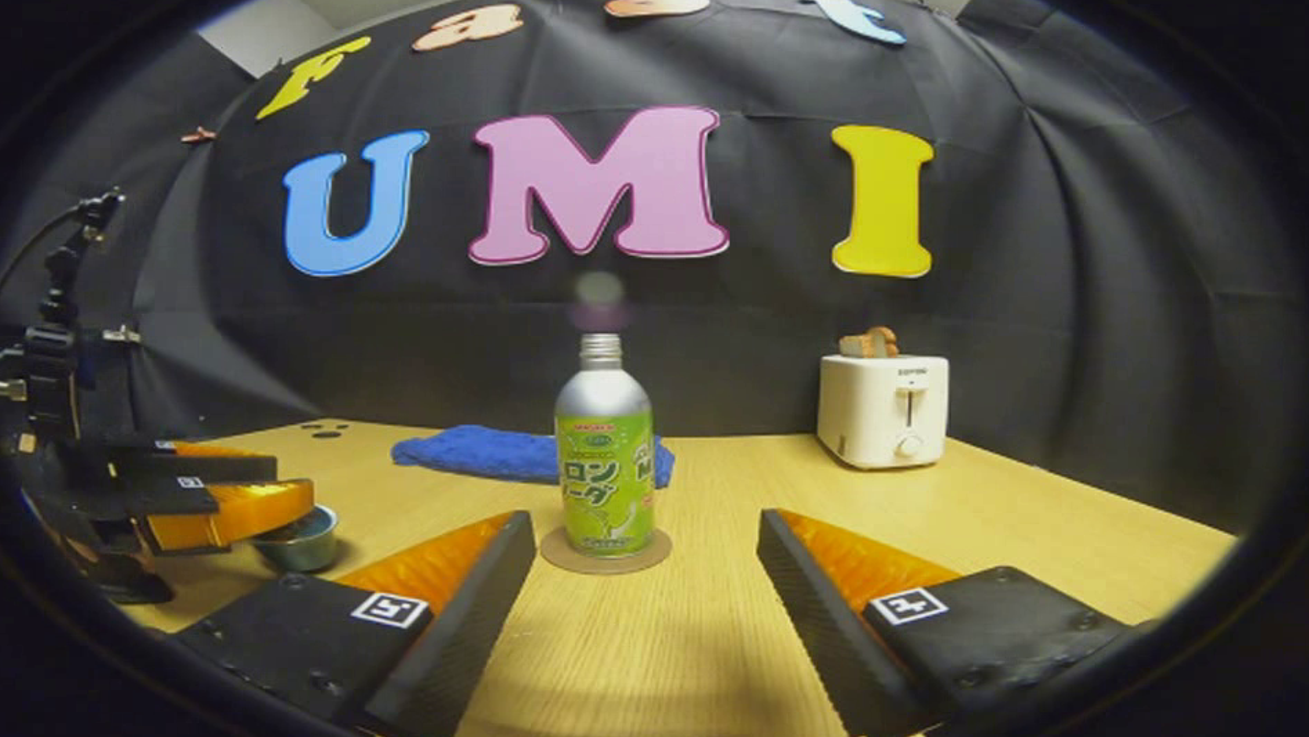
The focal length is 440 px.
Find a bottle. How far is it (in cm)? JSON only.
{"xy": [601, 404], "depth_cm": 27.1}
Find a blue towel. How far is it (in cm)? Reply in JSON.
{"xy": [484, 452], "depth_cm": 52.2}
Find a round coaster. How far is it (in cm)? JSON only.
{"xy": [559, 552], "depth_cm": 29.3}
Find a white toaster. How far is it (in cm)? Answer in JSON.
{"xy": [883, 393], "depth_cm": 41.9}
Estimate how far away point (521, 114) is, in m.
0.55
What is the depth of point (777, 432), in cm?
63.7
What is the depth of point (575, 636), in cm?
19.2
